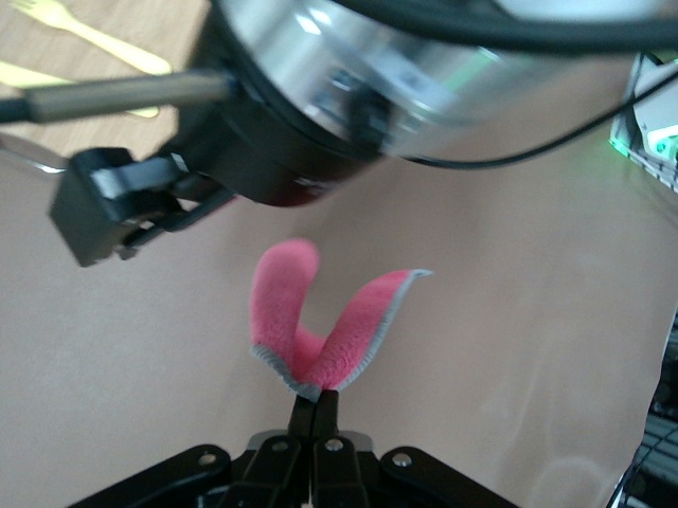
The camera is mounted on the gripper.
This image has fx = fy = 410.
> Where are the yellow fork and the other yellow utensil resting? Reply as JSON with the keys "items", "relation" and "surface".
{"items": "yellow fork and another yellow utensil", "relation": "on", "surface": "wood-patterned surface"}
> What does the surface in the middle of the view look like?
It is a plain, smooth, beige-brown surface.
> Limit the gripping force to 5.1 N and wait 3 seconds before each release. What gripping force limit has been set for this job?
5.1 N
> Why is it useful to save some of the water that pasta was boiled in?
The starch in it helps thicken a sauce and make it cling to the pasta.
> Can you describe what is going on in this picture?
A black gripper pinches a folded piece of pink fabric with grey edging above a beige surface, with black and silver robot hardware and yellow utensils at the top.
> Out of point (421,311) and point (32,173), which one is the farther away?
point (421,311)
> What is the distance between the camera and the cloth at pixel (354,336) in centimetres?
about 18.4 centimetres
